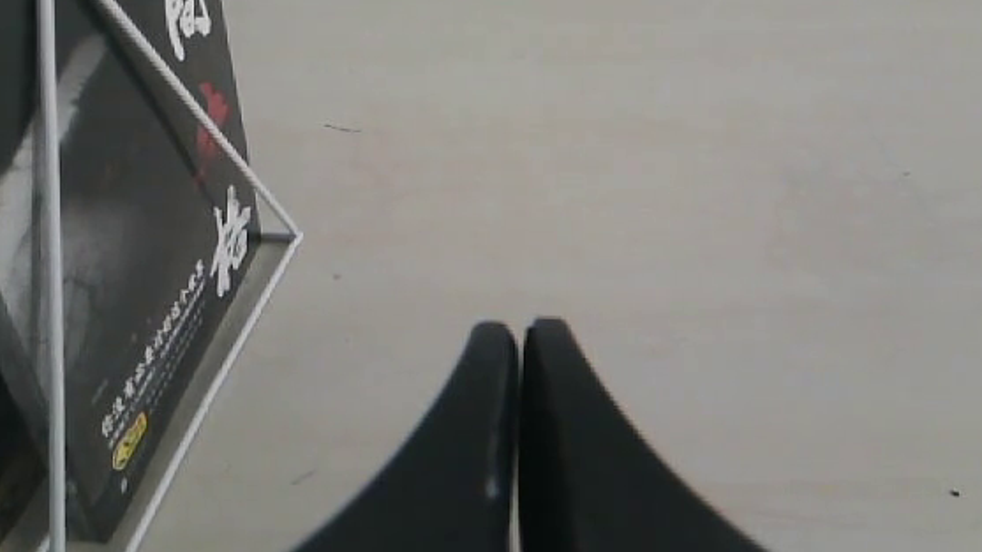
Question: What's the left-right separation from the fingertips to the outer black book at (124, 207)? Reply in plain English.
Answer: To line the gripper up with the outer black book at (124, 207), it needs to move 12.5 centimetres left.

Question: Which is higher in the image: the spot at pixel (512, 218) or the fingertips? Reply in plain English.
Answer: In the image, the spot at pixel (512, 218) appears higher than the fingertips.

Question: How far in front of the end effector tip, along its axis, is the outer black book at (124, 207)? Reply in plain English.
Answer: Along the gripper's pointing direction, the outer black book at (124, 207) lies ahead of the fingertips by 15.4 centimetres.

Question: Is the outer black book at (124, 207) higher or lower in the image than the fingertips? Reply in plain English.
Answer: In the image, the outer black book at (124, 207) appears higher than the fingertips.

